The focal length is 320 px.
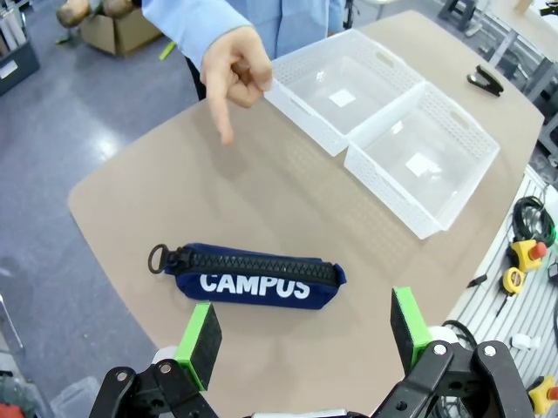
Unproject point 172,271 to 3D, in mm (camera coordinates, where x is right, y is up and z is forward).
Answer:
(-135, -70, 376)

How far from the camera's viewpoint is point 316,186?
1.737 ft

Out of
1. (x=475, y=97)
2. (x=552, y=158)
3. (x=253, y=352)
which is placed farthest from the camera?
(x=552, y=158)

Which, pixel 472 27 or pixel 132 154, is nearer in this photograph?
pixel 132 154

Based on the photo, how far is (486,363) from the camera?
7.0 centimetres

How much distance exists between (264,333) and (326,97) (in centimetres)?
47.3

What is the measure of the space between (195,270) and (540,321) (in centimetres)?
85.0

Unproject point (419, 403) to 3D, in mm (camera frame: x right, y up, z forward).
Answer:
(34, -46, 63)

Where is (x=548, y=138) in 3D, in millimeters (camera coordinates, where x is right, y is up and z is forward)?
(2091, 593, 1776)

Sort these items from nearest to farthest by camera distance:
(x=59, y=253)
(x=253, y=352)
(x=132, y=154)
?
1. (x=253, y=352)
2. (x=132, y=154)
3. (x=59, y=253)

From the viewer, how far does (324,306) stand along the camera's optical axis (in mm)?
448

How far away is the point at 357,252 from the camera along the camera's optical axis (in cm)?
48.9

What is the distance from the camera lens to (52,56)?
1891mm

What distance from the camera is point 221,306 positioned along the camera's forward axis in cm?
43.2

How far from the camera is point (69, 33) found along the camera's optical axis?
6.645ft

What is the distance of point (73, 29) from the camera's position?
2.05m

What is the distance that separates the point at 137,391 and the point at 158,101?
193.1 cm

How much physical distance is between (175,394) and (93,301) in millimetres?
1435

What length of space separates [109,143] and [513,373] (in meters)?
1.88

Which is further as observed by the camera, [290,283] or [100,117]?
[100,117]

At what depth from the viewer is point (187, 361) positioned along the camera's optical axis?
4.04 inches

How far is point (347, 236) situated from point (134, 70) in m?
2.00
